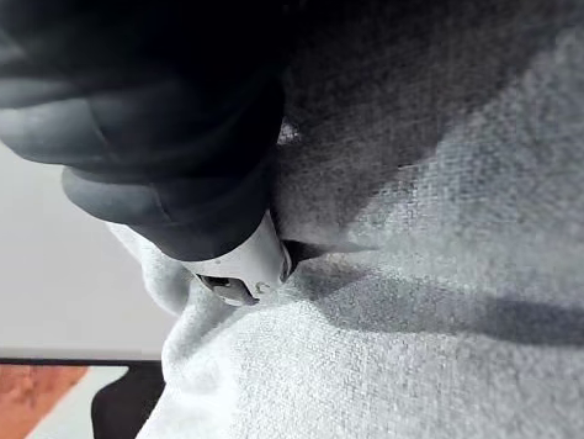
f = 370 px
### What's the depth to the surface at (332, 209)? Use a full sentence.
Relative to the camera, the surface at (332, 209) sits at a depth of 7.4 cm.

### The surface at (338, 73) closer than 2.7 cm to the lens? (yes/no)
no

### Distance of the surface at (433, 164) from the lens? Use a full sentence.
The picture puts the surface at (433, 164) at a depth of 6.3 cm.

### Of the surface at (57, 101) and the surface at (344, 192), which sits deeper in the scene? Use a full sentence.
Seen from the camera, of the surface at (57, 101) and the surface at (344, 192) the further one is the surface at (344, 192).

### Estimate the real-world distance between the surface at (332, 209) and the surface at (433, 164). Use a full sentence.
The distance from the surface at (332, 209) to the surface at (433, 164) is 2.0 cm.

### Based on this photo, what's the distance between the surface at (344, 192) and the surface at (338, 73)? Use a full sentence.
Measured point to point, the surface at (344, 192) and the surface at (338, 73) are 2.1 cm apart.

### hey which is further back, the surface at (497, 374) or the surface at (8, 86)
Use a full sentence.
When the surface at (497, 374) and the surface at (8, 86) are compared by camera distance, the farther is the surface at (497, 374).

